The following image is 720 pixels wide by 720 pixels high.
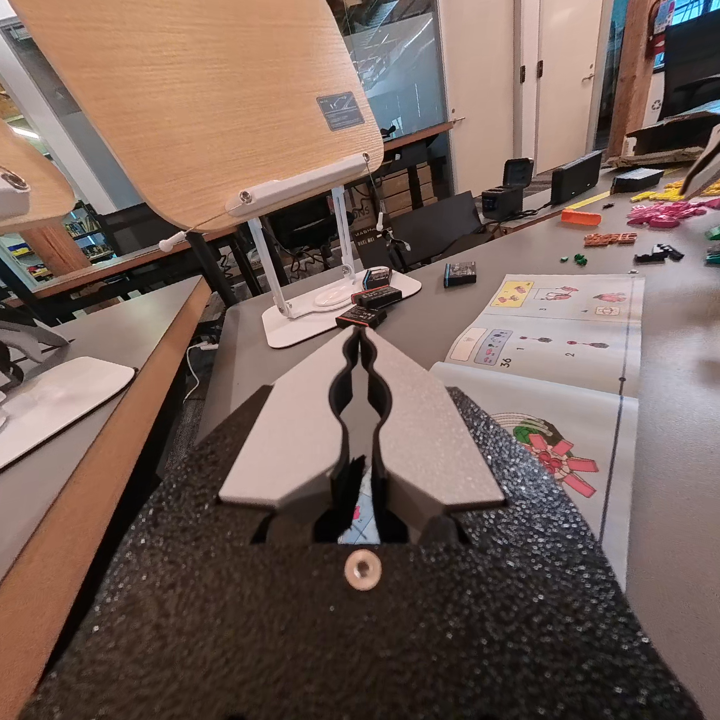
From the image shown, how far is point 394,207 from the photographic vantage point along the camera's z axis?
3845mm

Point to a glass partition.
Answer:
(401, 78)

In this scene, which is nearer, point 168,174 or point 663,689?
point 663,689

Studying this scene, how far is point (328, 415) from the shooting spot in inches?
3.33

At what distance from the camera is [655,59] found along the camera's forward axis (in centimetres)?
259.5

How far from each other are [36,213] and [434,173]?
4432 mm

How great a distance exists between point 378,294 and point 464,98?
4488mm

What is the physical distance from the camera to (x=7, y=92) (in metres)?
2.469

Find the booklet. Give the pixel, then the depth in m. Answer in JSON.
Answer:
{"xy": [553, 342], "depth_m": 0.242}

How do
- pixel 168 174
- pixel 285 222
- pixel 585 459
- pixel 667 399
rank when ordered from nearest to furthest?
1. pixel 585 459
2. pixel 667 399
3. pixel 168 174
4. pixel 285 222

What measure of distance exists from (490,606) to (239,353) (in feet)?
1.328

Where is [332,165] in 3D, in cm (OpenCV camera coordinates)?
(-3.3, -23.2, 36.1)

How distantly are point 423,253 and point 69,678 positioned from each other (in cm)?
61.6

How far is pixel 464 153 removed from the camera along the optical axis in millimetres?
3804

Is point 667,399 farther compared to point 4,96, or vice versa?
point 4,96

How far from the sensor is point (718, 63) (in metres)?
1.774

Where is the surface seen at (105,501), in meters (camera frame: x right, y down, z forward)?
(-0.137, 0.076, 0.163)

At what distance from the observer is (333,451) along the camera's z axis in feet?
0.244

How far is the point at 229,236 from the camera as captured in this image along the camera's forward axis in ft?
5.293
